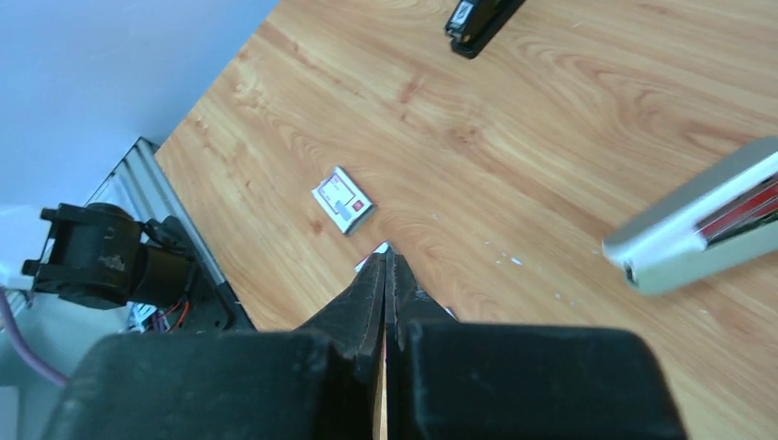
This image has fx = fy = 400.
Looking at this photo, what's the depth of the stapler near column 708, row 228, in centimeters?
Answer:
About 21.6 cm.
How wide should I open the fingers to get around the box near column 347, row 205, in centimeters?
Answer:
My estimate is 3.8 cm.
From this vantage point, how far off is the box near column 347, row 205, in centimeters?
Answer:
Approximately 37.7 cm.
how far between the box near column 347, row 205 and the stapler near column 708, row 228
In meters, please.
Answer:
Estimated: 0.270 m.
